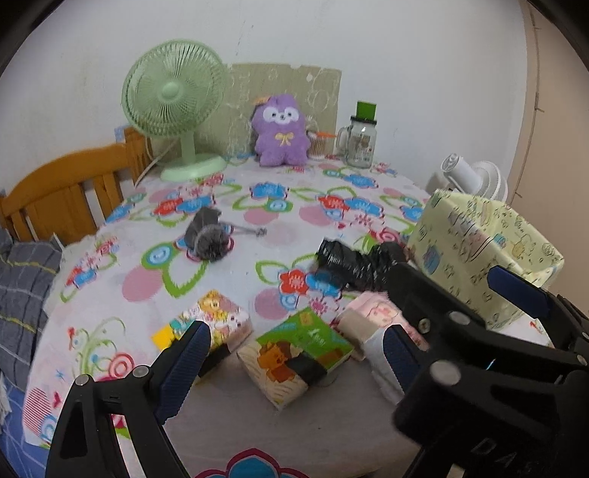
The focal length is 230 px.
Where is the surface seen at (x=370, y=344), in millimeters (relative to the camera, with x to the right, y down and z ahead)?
(61, 83, 165)

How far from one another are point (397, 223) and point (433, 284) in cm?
31.5

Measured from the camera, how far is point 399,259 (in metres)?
0.231

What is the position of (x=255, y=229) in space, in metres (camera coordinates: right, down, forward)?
(-0.053, -0.013, 0.321)

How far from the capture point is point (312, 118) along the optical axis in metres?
0.640

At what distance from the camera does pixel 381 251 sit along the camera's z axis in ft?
0.778

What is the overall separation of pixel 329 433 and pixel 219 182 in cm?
47.6

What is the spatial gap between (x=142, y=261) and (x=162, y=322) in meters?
0.111

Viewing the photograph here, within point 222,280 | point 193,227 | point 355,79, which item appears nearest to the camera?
point 222,280

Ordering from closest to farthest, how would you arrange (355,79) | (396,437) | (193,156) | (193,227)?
(396,437)
(193,227)
(193,156)
(355,79)

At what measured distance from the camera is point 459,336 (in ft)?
0.156

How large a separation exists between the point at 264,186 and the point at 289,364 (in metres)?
0.367

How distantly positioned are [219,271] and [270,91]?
1.834 ft

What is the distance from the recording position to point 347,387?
15.0 centimetres

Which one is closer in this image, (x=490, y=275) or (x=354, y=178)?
(x=490, y=275)

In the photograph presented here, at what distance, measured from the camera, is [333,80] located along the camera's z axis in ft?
1.895

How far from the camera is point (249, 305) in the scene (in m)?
0.215

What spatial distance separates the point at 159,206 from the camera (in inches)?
14.92

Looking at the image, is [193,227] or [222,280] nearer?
[222,280]

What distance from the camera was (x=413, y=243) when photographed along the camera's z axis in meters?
0.275

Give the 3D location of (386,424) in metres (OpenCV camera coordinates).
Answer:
(0.069, 0.136, 0.122)

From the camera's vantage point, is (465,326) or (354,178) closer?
(465,326)

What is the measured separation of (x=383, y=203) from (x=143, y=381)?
44.7 cm
